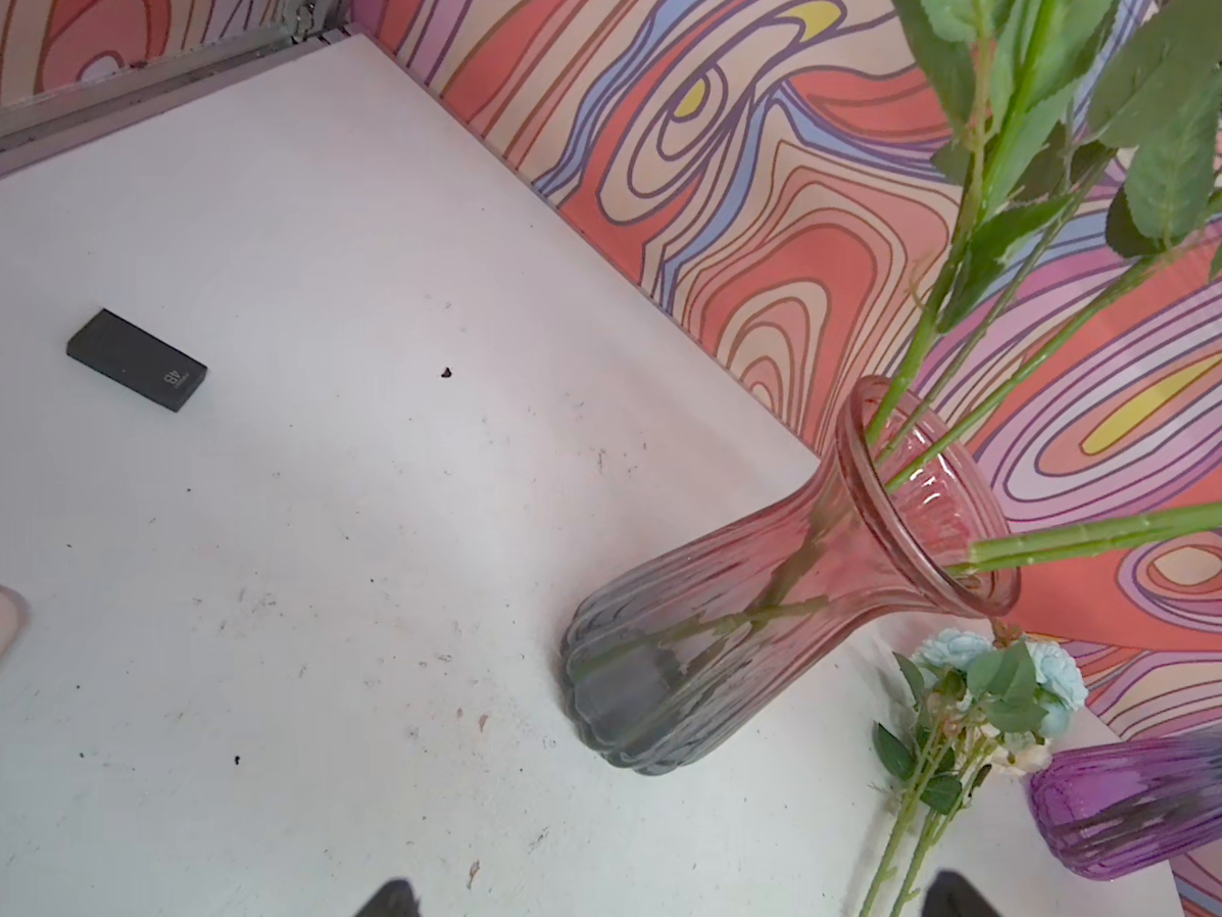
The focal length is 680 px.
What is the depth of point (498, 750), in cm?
33.5
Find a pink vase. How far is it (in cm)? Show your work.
Location: (689, 640)
Edges: (559, 674), (978, 475)
Size in the image = √((978 − 559)² + (674 − 475)²) = 464 px
Real size ≈ 22.1 cm
Depth = focal length × real size ÷ size in the image = 680 × 22.1 ÷ 464 = 32.4 cm
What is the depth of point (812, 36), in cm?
51.5
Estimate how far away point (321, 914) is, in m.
0.261
